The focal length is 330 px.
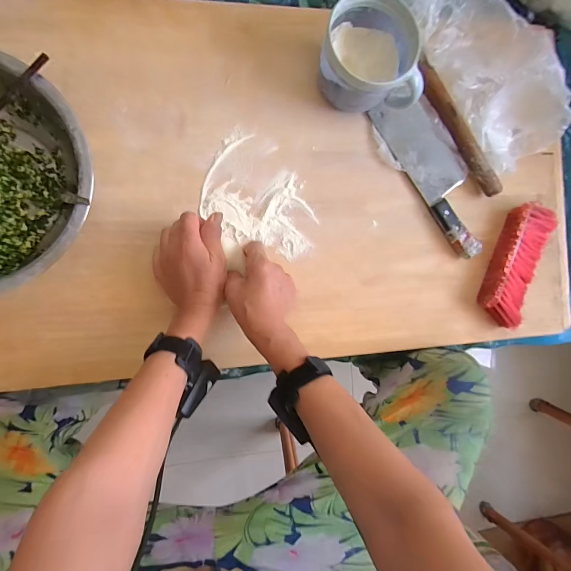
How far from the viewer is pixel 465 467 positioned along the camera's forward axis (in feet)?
1.31

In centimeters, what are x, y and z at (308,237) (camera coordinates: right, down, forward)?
(3.4, -7.0, 48.6)

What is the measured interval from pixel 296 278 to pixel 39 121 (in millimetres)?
386

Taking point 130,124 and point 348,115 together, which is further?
point 348,115

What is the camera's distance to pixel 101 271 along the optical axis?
1.422 feet

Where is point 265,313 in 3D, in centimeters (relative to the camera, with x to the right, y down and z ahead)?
(-2.4, 3.3, 38.3)

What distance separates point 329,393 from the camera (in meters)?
0.32

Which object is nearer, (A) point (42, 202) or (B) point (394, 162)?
(A) point (42, 202)

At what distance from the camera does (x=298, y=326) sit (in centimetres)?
46.9

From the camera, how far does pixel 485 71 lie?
47.4 cm

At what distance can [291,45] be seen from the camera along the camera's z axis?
47.1 centimetres

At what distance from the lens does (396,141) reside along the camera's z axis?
50.2cm

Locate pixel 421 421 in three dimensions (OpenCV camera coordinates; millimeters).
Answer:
(170, 170, 414)

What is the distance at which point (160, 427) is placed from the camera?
305 millimetres

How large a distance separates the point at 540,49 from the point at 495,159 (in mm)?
155

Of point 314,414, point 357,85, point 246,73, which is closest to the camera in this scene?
point 314,414

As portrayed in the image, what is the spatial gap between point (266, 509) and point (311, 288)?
0.28 meters

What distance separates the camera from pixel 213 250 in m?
0.40

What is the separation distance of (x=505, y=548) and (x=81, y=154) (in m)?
1.46

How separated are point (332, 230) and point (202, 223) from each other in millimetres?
191

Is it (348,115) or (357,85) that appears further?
(348,115)

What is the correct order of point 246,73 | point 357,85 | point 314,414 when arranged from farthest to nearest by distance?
1. point 246,73
2. point 357,85
3. point 314,414
